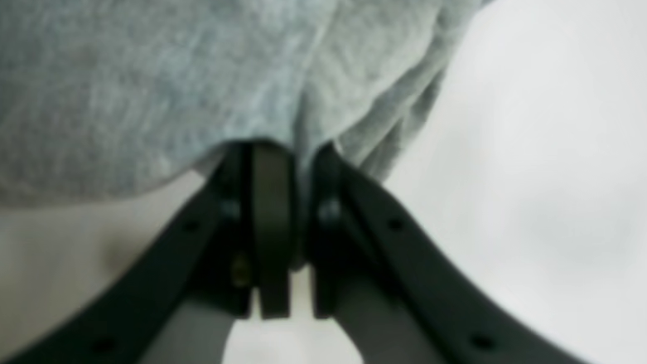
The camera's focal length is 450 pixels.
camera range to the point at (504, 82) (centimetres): 18.7
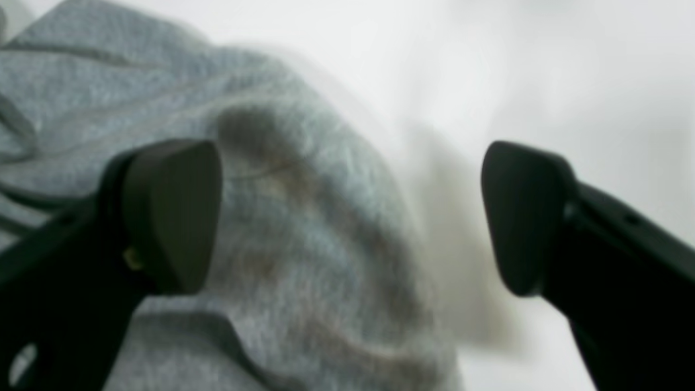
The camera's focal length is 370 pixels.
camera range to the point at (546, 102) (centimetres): 14.4
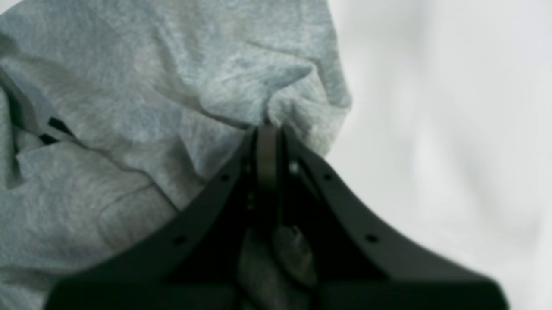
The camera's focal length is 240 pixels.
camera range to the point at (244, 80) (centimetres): 12.6
